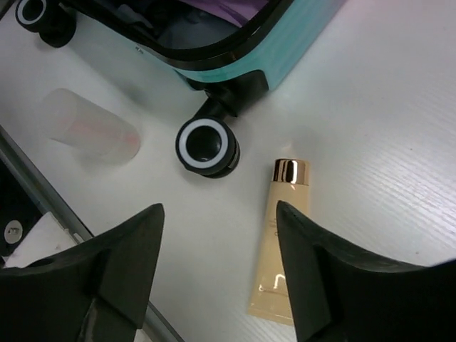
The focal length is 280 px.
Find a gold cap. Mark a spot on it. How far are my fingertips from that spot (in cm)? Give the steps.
Where the fingertips would meet: pixel (219, 209), depth: about 14.9 cm
Gold cap: pixel (292, 171), depth: about 24.2 cm
Forward = object depth - fingertip depth = 24.2 - 14.9 = 9.3 cm
Right of the fingertips: about 5.9 cm
Down from the fingertips: about -2.1 cm
Straight-line distance = sqrt(forward^2 + right^2 + down^2) = sqrt(9.3^2 + 5.9^2 + (-2.1)^2) = 11.2 cm
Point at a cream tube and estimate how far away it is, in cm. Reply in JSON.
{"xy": [269, 302], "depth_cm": 24.7}
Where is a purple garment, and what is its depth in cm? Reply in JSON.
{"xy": [236, 12], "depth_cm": 29.4}
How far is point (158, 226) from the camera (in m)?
0.139
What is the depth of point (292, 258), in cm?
11.5
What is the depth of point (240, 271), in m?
0.266
